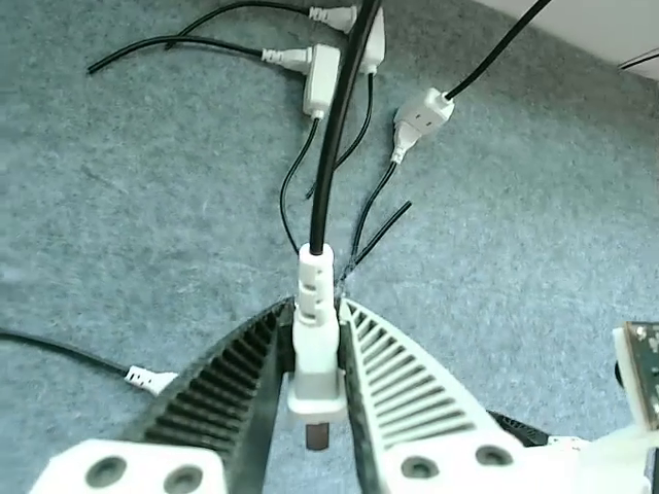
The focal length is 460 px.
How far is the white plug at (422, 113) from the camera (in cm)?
37.1
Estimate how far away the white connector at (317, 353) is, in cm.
12.4
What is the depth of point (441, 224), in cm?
42.9
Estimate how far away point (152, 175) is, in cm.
31.8
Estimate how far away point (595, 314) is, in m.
0.510
